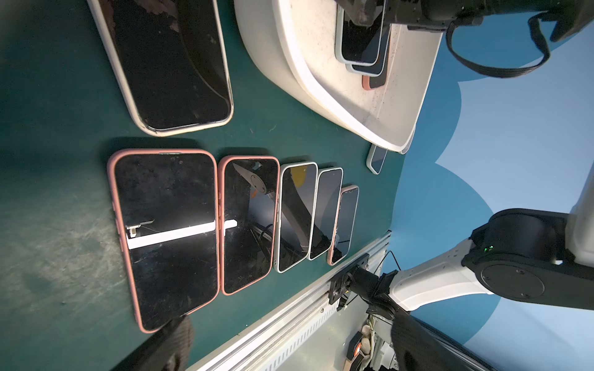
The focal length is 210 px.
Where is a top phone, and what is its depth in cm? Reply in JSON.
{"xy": [161, 39], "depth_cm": 13.6}
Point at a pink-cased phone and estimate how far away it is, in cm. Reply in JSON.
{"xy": [124, 152], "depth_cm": 13.7}
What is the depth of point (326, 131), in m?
0.312
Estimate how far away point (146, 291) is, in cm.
17.1
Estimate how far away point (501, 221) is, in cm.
28.0
